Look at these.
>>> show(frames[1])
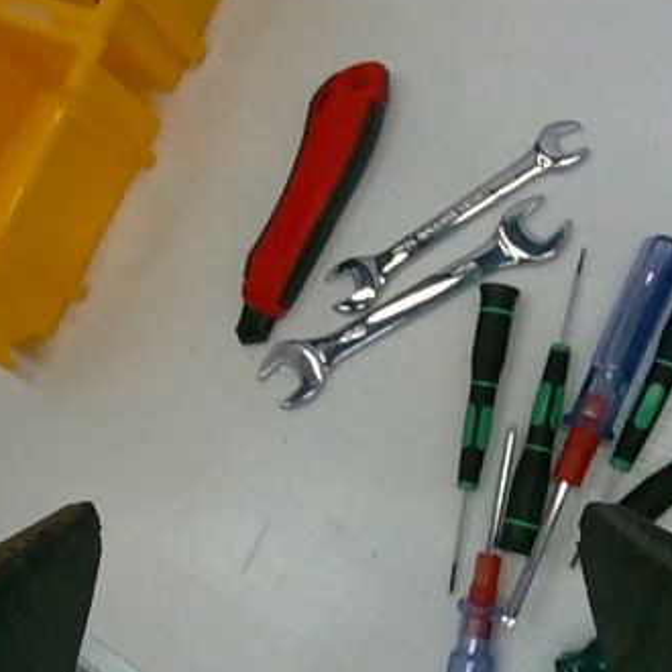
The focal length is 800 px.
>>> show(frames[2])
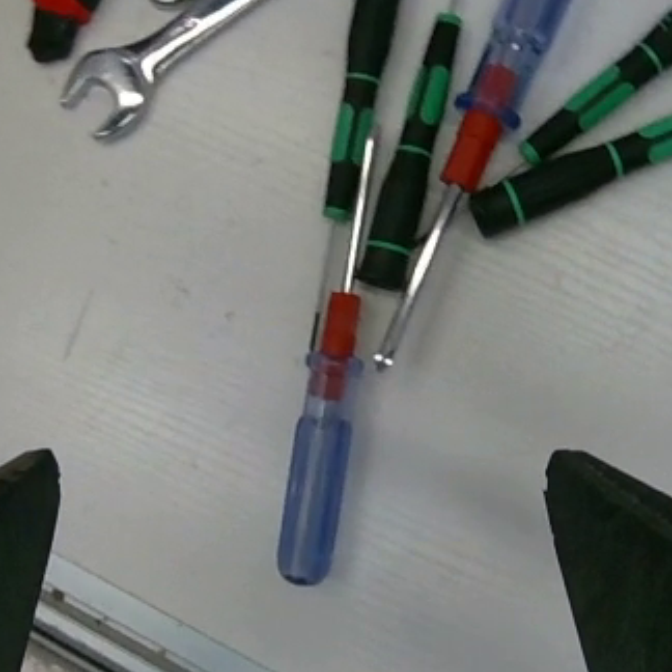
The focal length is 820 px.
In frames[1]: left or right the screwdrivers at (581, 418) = right
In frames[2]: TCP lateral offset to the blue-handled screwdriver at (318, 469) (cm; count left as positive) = -0.6
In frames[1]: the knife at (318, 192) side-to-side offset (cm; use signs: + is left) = 1.0
